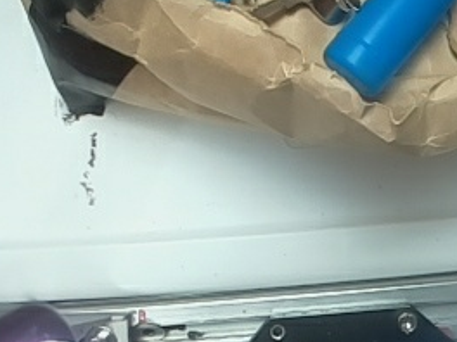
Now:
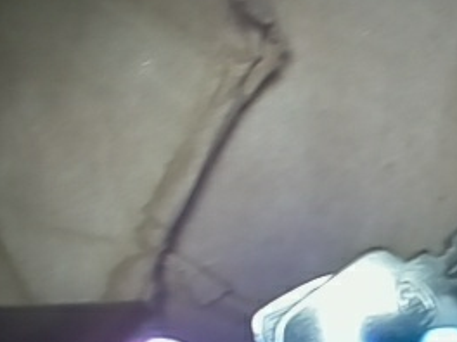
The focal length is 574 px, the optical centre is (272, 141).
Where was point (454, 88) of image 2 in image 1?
out of view
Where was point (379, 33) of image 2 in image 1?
out of view
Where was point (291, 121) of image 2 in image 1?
out of view
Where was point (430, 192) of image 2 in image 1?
out of view
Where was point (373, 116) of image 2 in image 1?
out of view
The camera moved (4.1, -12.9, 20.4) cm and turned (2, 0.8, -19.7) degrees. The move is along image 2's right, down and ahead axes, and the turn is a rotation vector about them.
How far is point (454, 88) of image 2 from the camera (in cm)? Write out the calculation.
In image 1: out of view, so can't triangulate
Depth ≈ 9.4 cm
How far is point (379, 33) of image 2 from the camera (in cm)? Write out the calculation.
In image 1: out of view, so can't triangulate
Depth ≈ 9.4 cm
